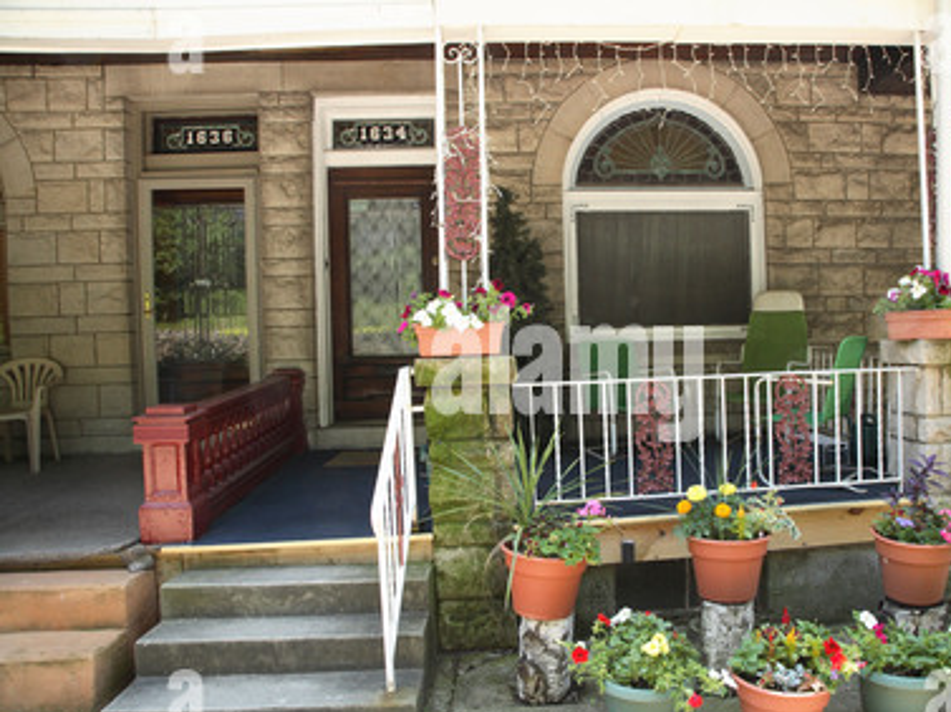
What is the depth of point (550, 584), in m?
3.364
